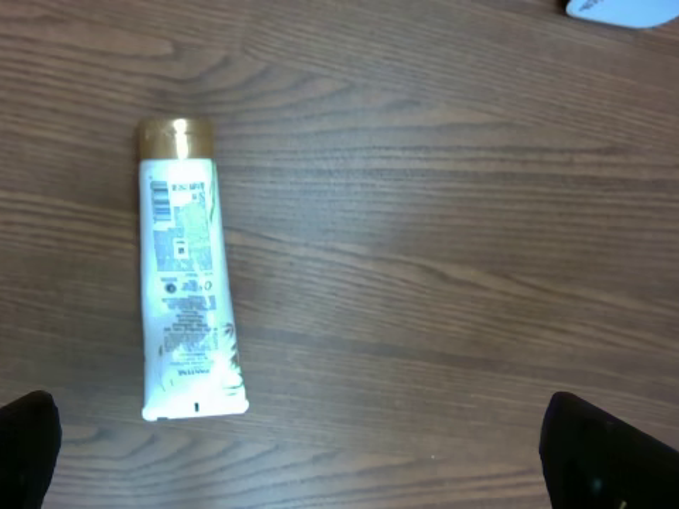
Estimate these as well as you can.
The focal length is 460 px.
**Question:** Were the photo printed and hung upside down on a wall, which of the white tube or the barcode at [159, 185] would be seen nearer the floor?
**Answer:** the barcode

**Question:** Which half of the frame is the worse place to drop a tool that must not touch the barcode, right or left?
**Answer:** left

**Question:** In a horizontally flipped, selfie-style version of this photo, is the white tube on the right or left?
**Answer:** right

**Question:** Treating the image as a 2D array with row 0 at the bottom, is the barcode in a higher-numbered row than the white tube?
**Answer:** yes

